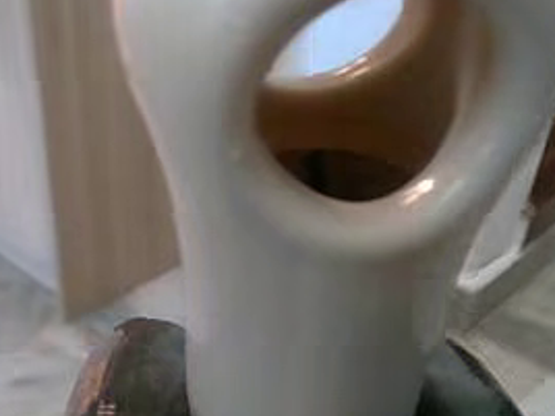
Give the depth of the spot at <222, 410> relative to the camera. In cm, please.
Approximately 7.0 cm.
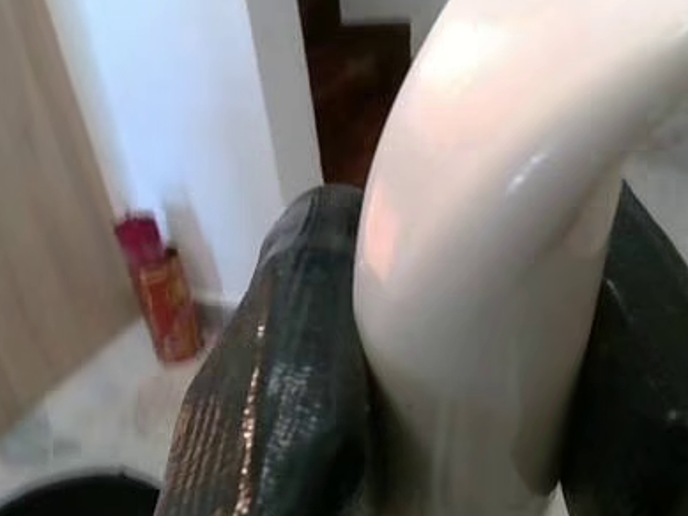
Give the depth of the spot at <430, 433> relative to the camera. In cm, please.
Approximately 6.4 cm.
